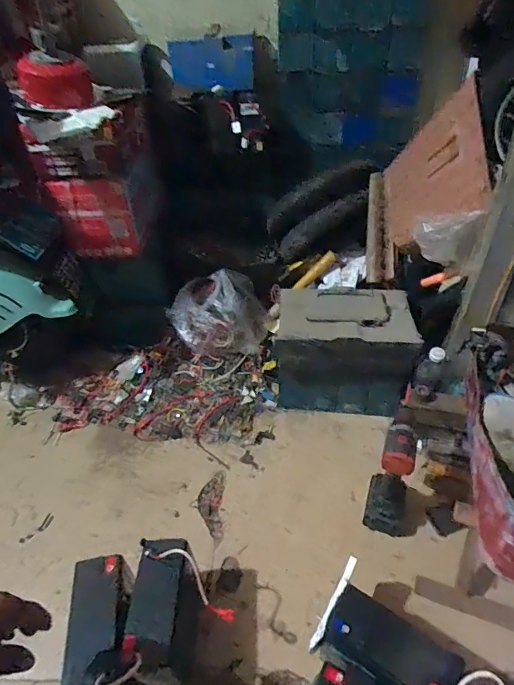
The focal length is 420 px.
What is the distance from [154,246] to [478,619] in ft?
3.853

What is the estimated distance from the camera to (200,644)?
738mm

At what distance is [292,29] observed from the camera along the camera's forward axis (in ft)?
3.803

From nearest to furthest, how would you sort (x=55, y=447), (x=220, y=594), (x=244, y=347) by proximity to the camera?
(x=220, y=594) → (x=55, y=447) → (x=244, y=347)

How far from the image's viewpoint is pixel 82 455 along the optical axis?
104.8cm

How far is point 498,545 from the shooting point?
0.531 metres

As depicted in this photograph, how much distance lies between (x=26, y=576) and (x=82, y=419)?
0.384 m

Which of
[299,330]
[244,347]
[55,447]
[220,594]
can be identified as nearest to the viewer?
[220,594]

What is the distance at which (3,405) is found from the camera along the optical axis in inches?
44.14

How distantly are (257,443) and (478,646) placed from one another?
0.570 metres

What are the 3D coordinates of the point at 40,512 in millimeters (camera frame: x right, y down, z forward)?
(-481, 378, 942)

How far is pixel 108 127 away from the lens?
91.5 cm

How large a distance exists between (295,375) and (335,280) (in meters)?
0.333

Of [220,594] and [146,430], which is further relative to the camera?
[146,430]

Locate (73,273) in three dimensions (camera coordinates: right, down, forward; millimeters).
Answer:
(-453, -171, 1050)

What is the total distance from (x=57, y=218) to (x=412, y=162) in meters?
0.844

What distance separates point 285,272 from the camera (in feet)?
4.211

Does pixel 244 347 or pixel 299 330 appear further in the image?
pixel 244 347

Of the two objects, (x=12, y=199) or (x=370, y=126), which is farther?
(x=370, y=126)

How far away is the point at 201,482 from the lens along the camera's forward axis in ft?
3.225

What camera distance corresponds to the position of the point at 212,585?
81.0 cm

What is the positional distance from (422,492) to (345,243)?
69.8 cm

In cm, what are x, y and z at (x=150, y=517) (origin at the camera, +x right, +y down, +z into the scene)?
(-23.2, 38.2, 92.6)
